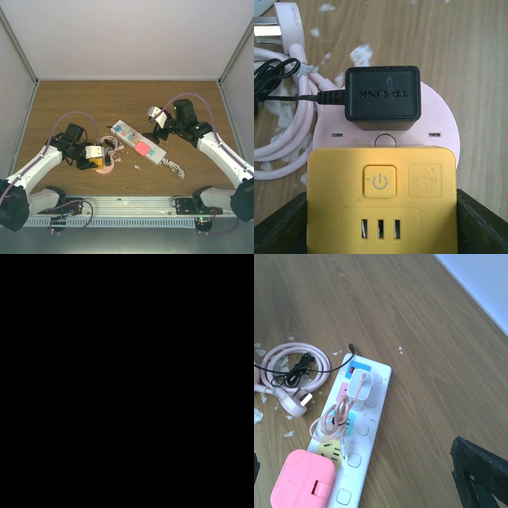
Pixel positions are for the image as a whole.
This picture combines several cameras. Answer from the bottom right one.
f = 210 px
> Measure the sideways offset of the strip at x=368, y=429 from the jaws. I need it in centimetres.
Right 2.0 centimetres
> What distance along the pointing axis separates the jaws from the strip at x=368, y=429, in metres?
About 0.149 metres
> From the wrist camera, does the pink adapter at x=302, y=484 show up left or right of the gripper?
Left
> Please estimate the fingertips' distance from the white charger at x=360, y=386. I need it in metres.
About 0.122 metres
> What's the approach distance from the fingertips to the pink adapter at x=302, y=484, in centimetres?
About 7.7 centimetres
